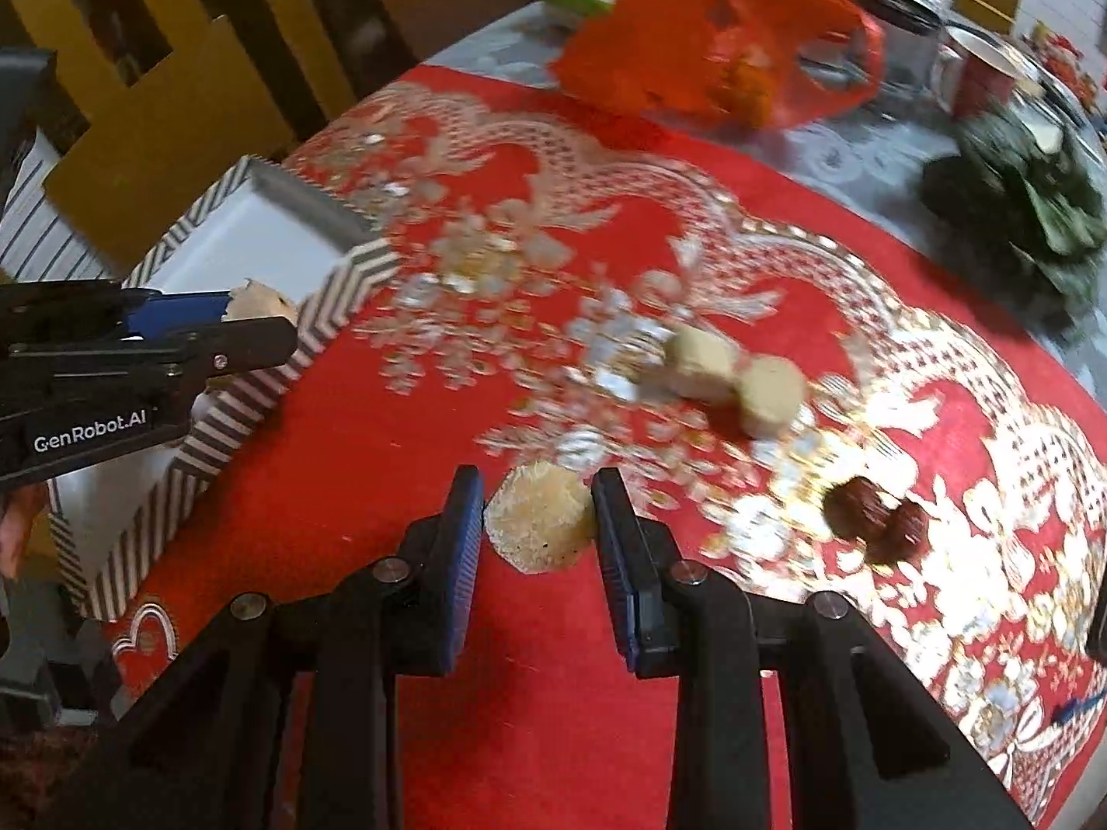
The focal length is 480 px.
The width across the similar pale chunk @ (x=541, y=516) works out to 2.6 centimetres.
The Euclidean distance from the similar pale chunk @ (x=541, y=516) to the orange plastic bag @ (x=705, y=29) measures 24.0 centimetres.
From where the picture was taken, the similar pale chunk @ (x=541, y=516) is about 10.9 centimetres away.
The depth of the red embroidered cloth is 27.0 centimetres.
